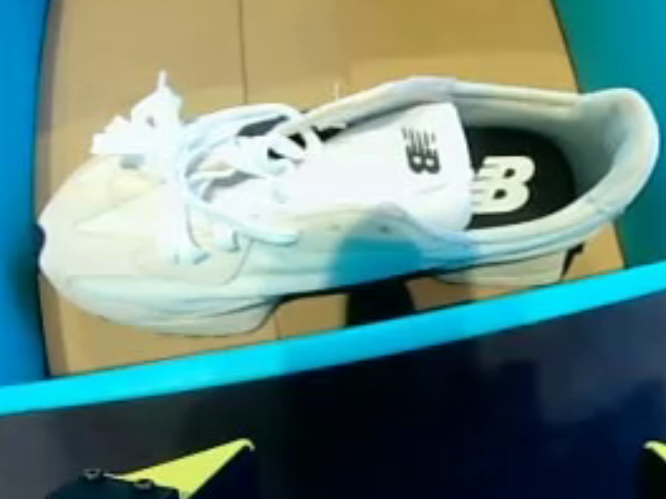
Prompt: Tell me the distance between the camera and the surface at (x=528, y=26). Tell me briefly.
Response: 12.4 inches from the camera.

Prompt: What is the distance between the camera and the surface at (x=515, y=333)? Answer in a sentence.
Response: The camera is 11.3 inches from the surface at (x=515, y=333).

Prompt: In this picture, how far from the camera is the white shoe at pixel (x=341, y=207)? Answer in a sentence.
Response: The camera is 7.3 inches from the white shoe at pixel (x=341, y=207).

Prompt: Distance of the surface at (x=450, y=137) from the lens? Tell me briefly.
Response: Roughly 7.5 inches.

